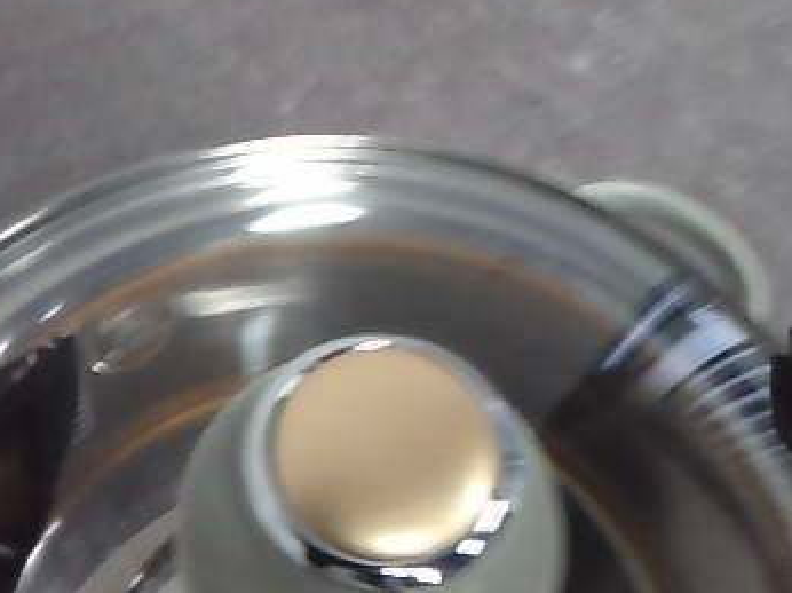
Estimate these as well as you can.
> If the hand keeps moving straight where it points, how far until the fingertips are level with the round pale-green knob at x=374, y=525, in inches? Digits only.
1.0
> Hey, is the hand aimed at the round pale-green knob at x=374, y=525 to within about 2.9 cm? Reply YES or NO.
NO
